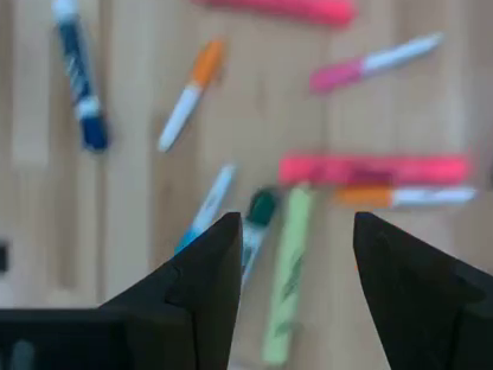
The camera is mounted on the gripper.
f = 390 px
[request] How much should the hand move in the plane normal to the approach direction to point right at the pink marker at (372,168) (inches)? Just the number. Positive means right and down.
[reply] [2.4, 1.5]
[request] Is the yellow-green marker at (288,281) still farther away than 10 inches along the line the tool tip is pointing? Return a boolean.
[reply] False
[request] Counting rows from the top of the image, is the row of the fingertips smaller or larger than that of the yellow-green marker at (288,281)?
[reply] Smaller
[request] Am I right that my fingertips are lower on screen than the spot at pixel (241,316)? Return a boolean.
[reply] False
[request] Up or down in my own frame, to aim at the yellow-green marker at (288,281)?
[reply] down
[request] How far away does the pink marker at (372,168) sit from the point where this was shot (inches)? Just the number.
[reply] 9.8
